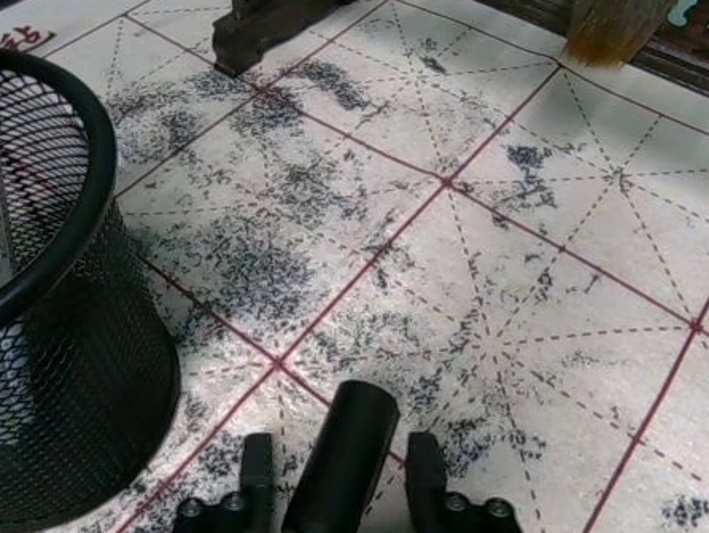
how about point x=573, y=463, is it farther than 99 mm from the camera Yes
Can you tell how far point x=652, y=80 is from the camera? Answer in a sentence. Seen from the camera, point x=652, y=80 lies at a depth of 293 mm.
Give me the range from the camera to the marker @ x=348, y=466. Answer in a sentence. Looking through the camera, the marker @ x=348, y=466 is about 166 mm away.
